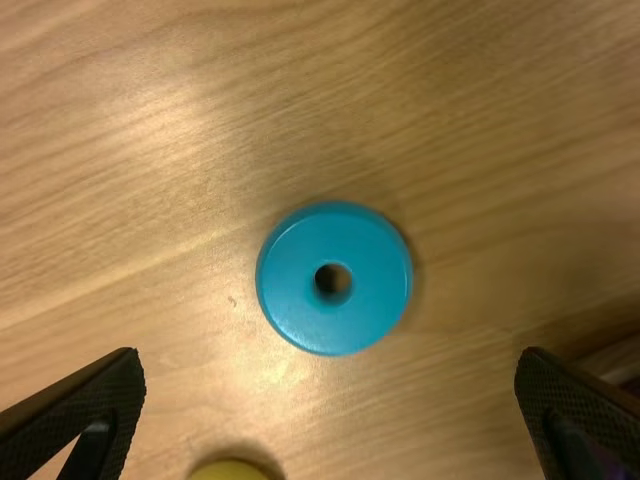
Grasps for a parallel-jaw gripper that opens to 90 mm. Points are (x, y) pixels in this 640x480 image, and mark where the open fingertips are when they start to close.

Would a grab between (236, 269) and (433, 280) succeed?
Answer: Yes

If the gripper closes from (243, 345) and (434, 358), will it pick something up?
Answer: No

